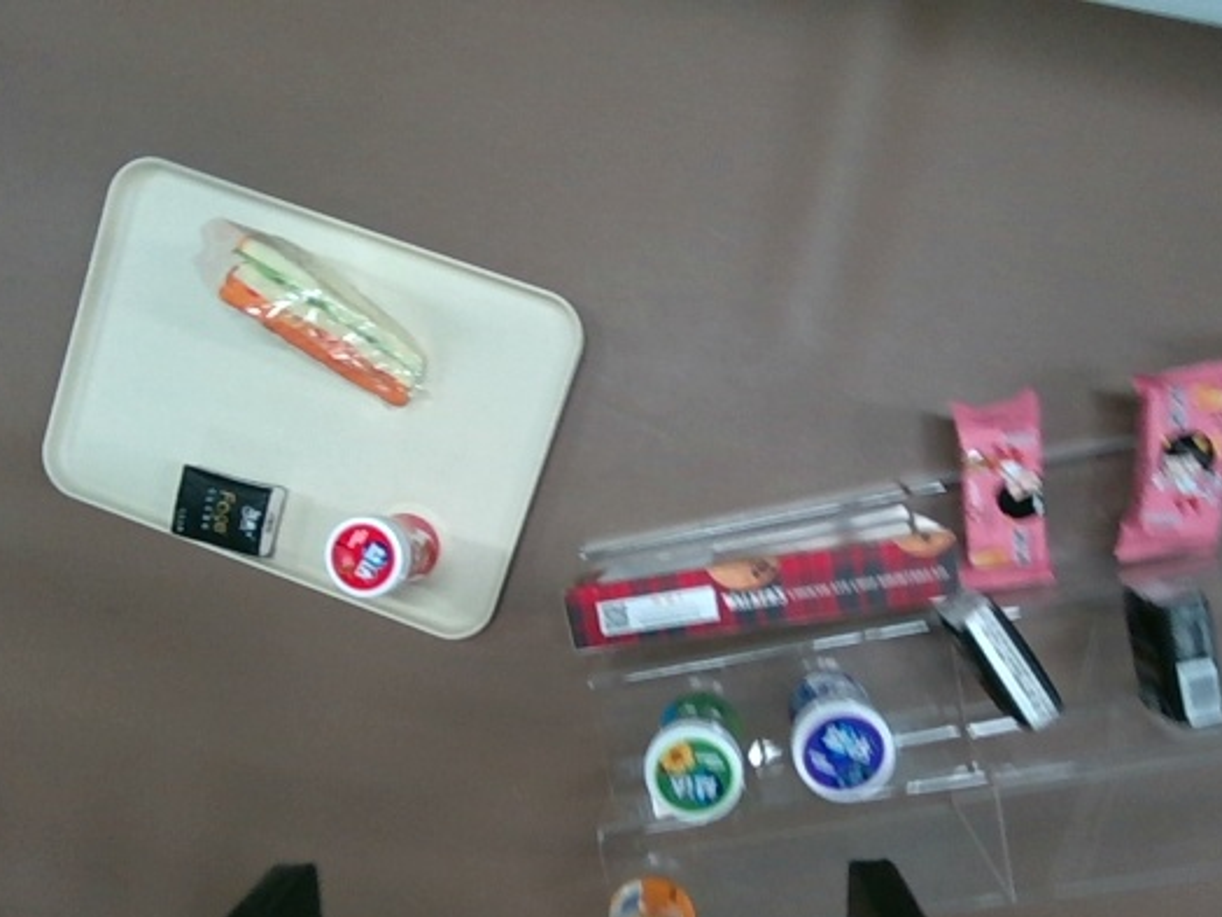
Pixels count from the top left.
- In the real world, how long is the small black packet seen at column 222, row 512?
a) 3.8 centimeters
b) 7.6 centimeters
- b) 7.6 centimeters
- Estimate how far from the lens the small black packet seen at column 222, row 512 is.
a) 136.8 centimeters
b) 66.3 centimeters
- b) 66.3 centimeters
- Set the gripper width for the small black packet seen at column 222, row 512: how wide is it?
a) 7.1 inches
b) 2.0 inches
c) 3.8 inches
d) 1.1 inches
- b) 2.0 inches
